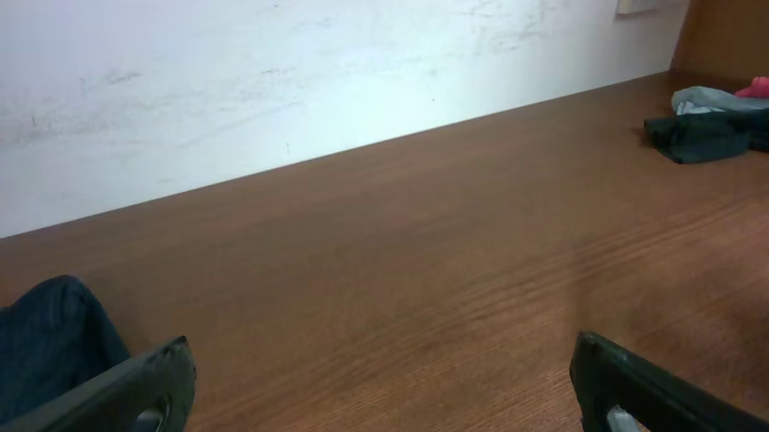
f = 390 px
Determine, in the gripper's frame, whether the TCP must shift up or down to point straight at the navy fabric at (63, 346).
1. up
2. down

2

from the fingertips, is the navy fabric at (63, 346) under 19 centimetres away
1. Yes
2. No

2

